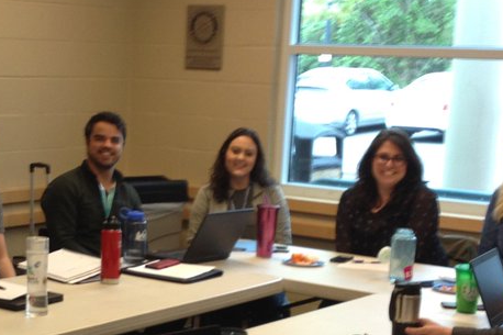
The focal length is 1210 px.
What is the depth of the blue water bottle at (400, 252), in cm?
452.0
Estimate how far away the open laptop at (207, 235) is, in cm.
476.6
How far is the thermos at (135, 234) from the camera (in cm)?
457.8
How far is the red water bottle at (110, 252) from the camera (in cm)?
424.2
